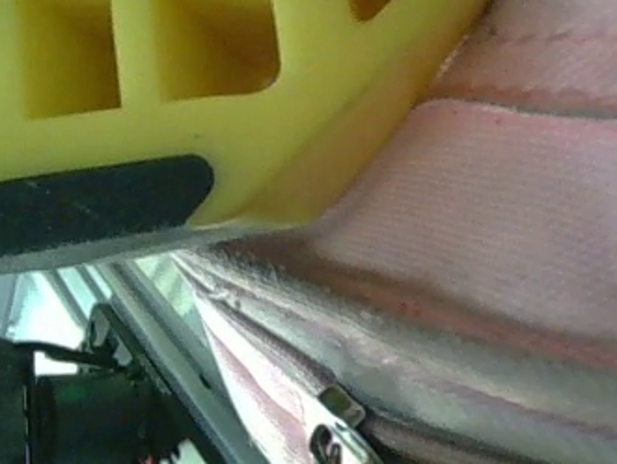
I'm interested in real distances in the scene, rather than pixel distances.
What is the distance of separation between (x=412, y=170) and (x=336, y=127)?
13 millimetres

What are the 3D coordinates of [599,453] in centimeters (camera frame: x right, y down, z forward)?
(2.5, 1.9, 6.2)

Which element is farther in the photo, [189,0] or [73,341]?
[73,341]

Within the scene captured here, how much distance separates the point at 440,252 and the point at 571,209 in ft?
0.043

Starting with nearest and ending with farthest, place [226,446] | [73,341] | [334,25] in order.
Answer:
[334,25] < [226,446] < [73,341]

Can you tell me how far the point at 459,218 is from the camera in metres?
0.069

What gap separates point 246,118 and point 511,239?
1.02 inches

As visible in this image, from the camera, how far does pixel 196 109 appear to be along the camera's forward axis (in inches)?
2.33

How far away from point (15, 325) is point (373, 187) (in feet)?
2.205

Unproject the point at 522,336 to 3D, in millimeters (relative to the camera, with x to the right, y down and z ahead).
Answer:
(19, 9, 65)

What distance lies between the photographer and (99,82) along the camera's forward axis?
0.065 meters

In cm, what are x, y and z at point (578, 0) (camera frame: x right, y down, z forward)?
(2.4, -2.0, 6.4)

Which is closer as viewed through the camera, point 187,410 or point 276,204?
point 276,204

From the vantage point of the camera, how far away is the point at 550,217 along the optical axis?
64mm

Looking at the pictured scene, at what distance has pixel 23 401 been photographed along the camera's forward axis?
38.6 cm

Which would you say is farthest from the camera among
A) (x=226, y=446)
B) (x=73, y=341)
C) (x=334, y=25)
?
(x=73, y=341)

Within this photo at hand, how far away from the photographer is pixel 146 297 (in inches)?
18.63

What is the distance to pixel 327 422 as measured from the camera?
8.0cm

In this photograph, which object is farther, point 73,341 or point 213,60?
point 73,341

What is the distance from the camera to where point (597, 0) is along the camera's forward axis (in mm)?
62

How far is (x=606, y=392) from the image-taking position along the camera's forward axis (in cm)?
6.0

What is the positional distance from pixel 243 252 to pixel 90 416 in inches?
14.52
